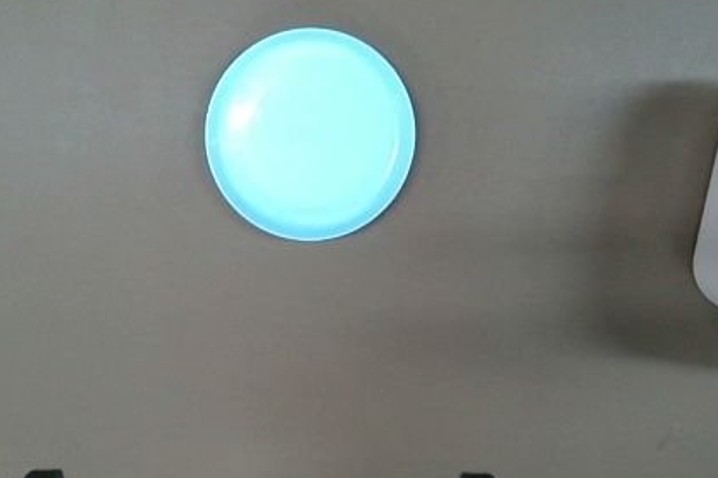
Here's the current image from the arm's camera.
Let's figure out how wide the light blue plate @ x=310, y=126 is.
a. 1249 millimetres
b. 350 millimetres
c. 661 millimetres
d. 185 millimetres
d
